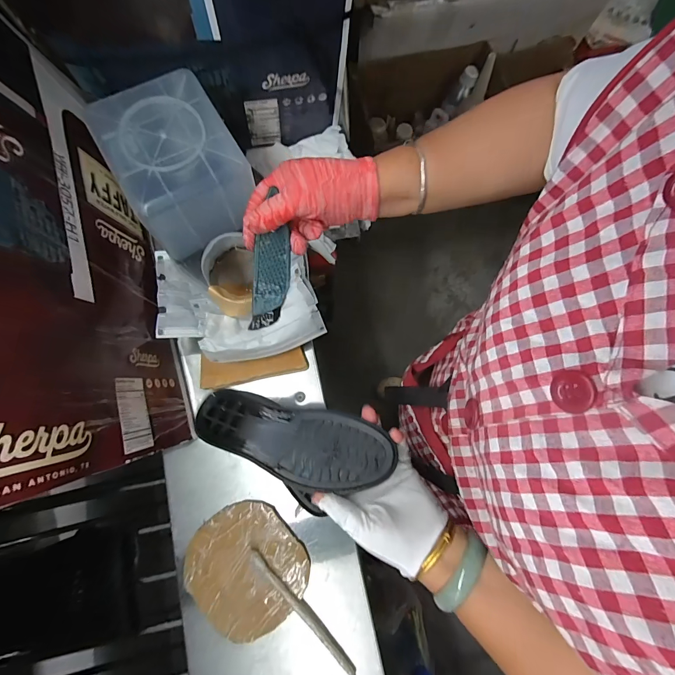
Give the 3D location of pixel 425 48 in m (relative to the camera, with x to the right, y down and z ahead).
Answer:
(0.253, -0.834, 0.979)

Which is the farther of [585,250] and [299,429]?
[299,429]

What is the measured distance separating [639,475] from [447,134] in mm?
310

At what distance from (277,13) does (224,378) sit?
1.416 feet

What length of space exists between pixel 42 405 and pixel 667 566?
40.8cm

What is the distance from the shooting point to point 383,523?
0.295 metres

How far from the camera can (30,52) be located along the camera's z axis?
36.7cm

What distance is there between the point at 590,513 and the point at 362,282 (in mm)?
1149

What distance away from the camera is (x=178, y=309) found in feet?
1.516

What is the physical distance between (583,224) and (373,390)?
105.3 centimetres

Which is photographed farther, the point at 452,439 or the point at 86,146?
the point at 86,146

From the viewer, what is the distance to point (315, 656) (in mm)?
420

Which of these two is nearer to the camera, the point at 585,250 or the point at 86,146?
the point at 585,250

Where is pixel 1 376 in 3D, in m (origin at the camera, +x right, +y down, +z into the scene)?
(-0.256, 0.030, 0.255)

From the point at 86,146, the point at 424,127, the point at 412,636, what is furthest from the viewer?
the point at 424,127

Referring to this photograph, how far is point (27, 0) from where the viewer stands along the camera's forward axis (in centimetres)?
32.3

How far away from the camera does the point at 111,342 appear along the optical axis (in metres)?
0.366

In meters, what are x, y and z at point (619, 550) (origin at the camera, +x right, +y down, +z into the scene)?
(0.132, 0.100, 0.157)

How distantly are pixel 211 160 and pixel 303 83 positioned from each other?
0.188 metres

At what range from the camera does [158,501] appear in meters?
0.700

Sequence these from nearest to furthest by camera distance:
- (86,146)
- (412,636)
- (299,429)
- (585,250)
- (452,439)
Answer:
1. (585,250)
2. (452,439)
3. (299,429)
4. (86,146)
5. (412,636)

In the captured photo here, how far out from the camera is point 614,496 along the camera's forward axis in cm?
16.2

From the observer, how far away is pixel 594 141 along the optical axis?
21.4 cm
